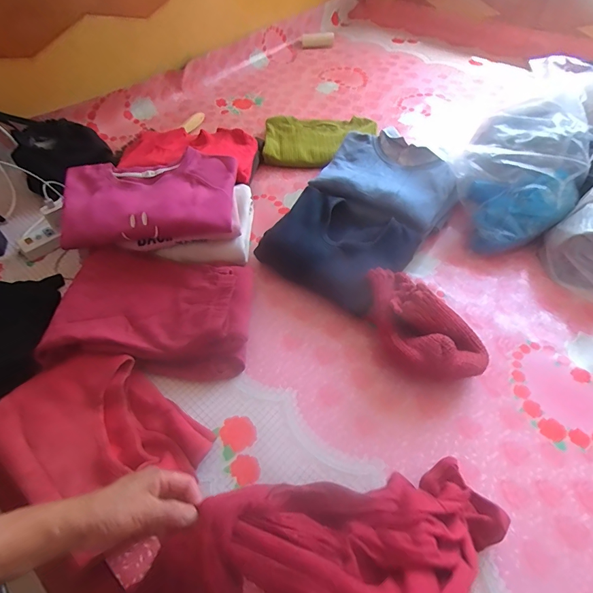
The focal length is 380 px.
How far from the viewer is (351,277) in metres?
0.75

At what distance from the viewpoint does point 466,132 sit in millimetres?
1162

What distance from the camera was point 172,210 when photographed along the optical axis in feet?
2.39

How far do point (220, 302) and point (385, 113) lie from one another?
94.3 cm

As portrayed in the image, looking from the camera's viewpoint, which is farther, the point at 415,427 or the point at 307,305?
the point at 307,305

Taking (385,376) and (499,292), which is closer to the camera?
(385,376)

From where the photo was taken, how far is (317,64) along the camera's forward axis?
1456 millimetres

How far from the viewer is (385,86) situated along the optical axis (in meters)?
1.35

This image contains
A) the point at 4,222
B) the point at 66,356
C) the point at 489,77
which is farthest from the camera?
the point at 489,77

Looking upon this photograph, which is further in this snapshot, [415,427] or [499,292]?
[499,292]

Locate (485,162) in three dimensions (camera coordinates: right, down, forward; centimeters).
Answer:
(40.4, -28.6, 80.9)

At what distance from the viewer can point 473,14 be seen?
4.908 feet

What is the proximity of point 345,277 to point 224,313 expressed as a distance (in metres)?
0.26

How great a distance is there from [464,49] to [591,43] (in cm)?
43.0

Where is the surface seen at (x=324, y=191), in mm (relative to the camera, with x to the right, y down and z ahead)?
(63, -241, 867)

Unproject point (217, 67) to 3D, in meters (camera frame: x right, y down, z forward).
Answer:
(-0.285, -0.823, 1.359)

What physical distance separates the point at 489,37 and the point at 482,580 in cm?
178.3

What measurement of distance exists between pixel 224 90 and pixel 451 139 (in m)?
0.79

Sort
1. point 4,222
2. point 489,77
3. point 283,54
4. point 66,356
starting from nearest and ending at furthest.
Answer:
point 66,356 < point 4,222 < point 489,77 < point 283,54

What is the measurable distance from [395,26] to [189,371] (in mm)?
1770

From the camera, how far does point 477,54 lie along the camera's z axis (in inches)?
59.53

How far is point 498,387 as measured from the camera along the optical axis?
63.9 centimetres

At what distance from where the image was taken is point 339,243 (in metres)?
0.79
